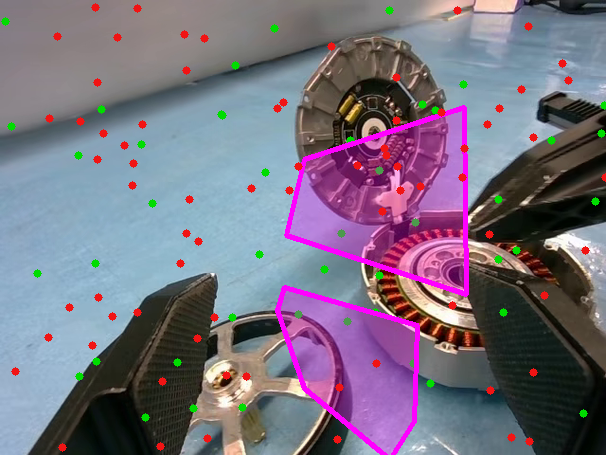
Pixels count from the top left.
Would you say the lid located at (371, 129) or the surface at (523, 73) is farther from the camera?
the surface at (523, 73)
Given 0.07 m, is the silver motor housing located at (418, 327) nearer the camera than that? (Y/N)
N
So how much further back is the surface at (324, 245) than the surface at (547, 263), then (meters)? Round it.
about 0.06 m
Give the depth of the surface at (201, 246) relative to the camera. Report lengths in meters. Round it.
about 0.25 m
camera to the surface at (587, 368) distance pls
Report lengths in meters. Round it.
about 0.06 m
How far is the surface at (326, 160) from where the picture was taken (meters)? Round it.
about 0.18 m
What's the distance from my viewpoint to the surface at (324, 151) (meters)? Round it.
about 0.18 m
